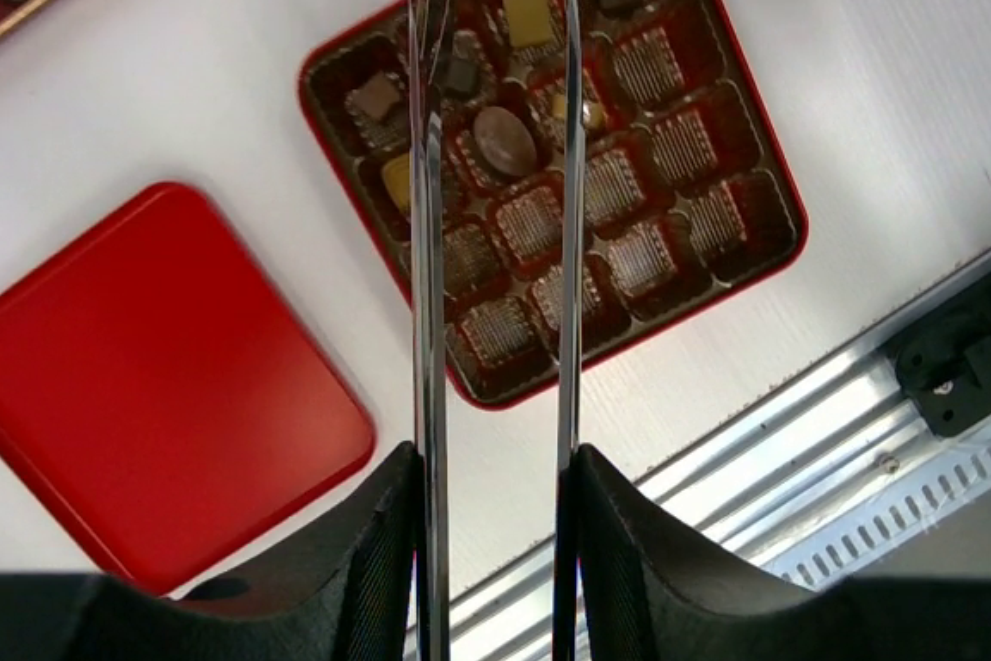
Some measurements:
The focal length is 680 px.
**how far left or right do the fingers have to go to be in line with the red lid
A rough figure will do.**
Probably 0.20 metres to the left.

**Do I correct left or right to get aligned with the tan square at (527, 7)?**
Right, I think.

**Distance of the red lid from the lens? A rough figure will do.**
It's about 0.37 metres away.

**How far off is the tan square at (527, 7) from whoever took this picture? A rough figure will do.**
0.32 metres.

